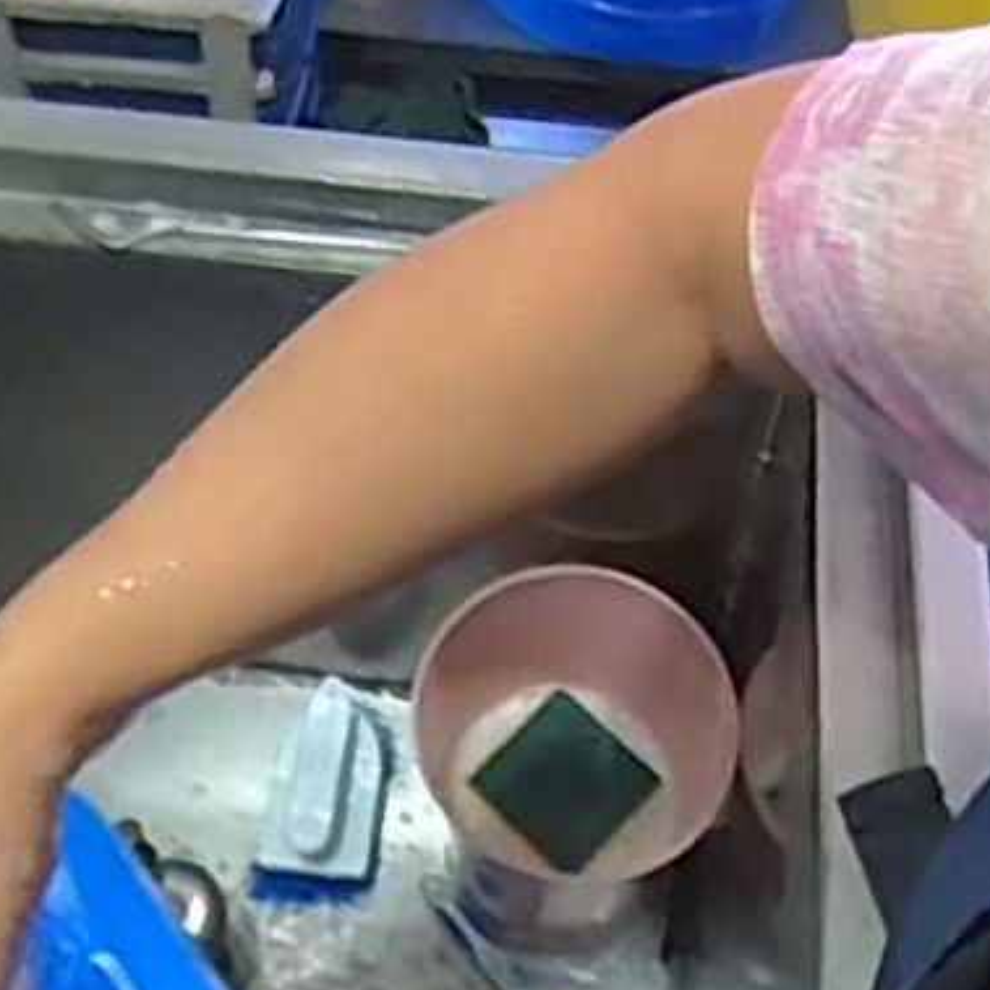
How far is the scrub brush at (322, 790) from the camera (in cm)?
84.6
